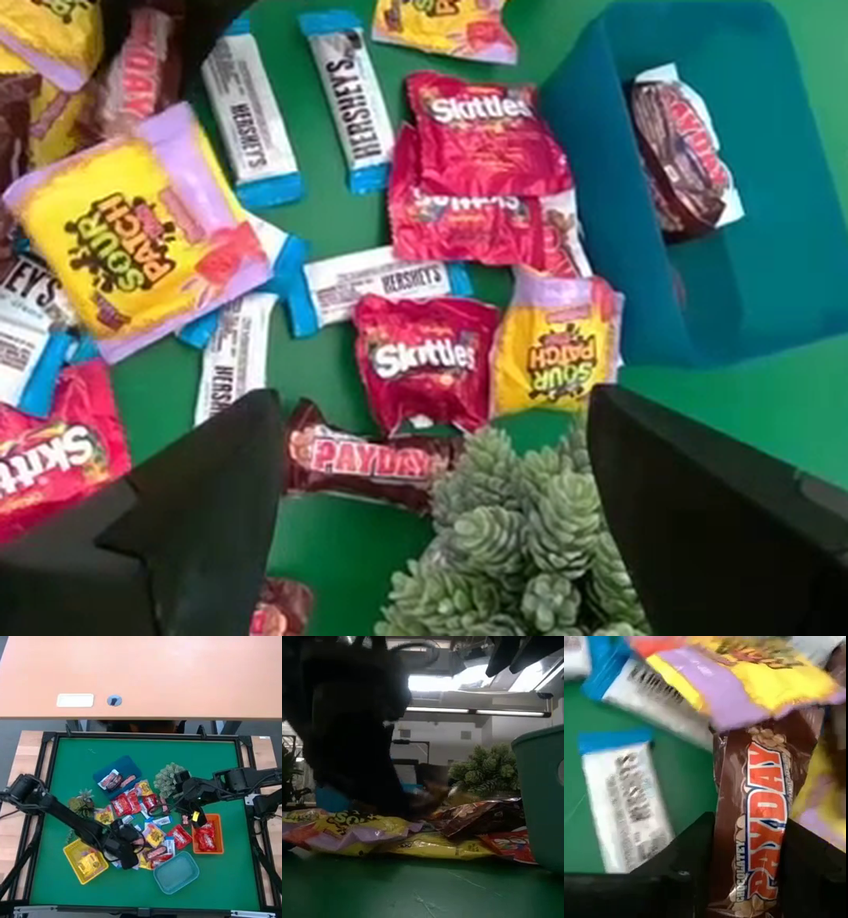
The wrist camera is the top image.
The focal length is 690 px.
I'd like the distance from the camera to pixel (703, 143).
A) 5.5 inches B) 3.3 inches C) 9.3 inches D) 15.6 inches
D
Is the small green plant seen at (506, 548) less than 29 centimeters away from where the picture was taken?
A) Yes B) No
A
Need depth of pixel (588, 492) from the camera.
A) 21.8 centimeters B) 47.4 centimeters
A
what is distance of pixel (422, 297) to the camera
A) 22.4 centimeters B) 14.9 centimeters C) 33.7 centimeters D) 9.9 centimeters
C
